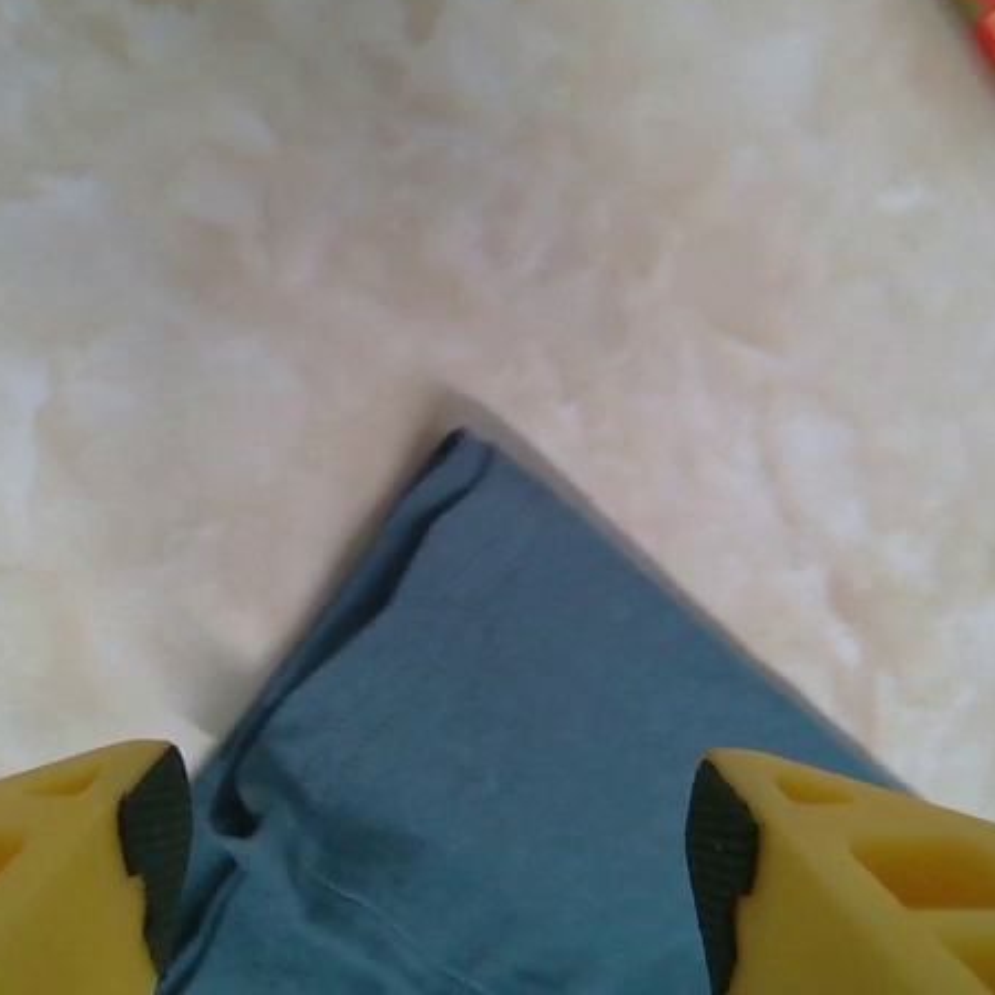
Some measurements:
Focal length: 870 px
claw alignment to the blue cloth at column 443, row 805 ... 0.0 in right and 3.0 in down
the blue cloth at column 443, row 805 offset from the fingertips along pointing direction ... 2.7 in
